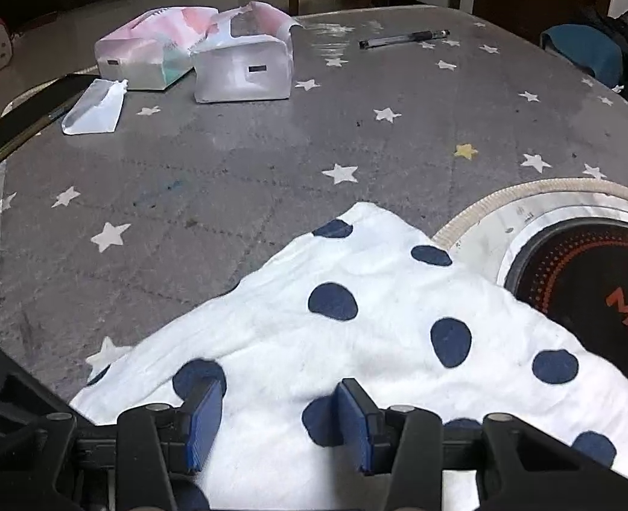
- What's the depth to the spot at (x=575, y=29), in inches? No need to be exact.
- That's 45 inches.
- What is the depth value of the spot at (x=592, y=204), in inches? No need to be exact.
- It's roughly 12 inches from the lens.
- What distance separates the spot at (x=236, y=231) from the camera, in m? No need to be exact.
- It's 0.26 metres away.
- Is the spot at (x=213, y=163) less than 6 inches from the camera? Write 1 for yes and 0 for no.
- 0
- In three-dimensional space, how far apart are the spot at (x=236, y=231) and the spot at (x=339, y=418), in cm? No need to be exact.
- 16 centimetres or so.
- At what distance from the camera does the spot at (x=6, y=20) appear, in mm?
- Roughly 3203 millimetres.
